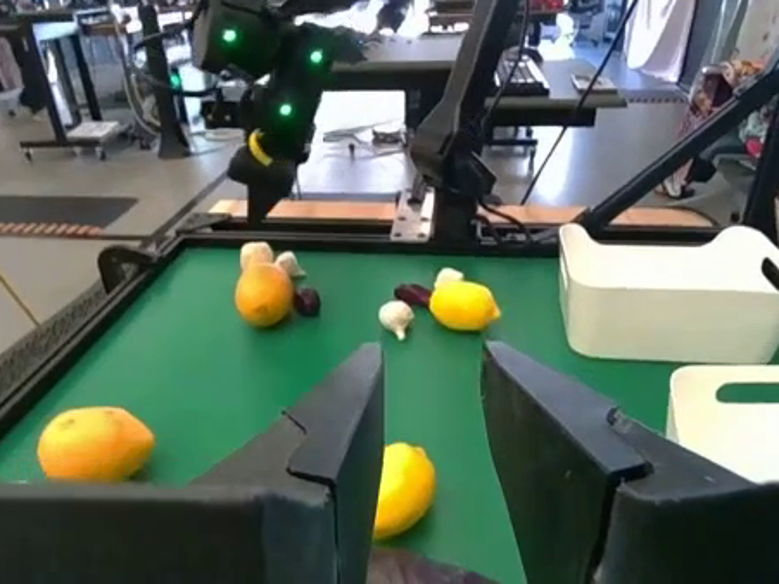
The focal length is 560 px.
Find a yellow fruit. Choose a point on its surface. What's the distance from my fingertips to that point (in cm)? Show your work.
Where the fingertips would meet: at (435, 378), depth: about 11.0 cm
Yellow fruit: at (403, 488), depth: about 35.2 cm
Forward = object depth - fingertip depth = 35.2 - 11.0 = 24.2 cm
Right of the fingertips: about 0.3 cm
Down from the fingertips: about 11.2 cm
Total distance = sqrt(forward^2 + right^2 + down^2) = sqrt(24.2^2 + 0.3^2 + 11.2^2) = 26.7 cm
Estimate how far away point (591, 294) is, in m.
0.48
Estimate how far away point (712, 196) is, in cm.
273.3
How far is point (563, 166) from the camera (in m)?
3.37
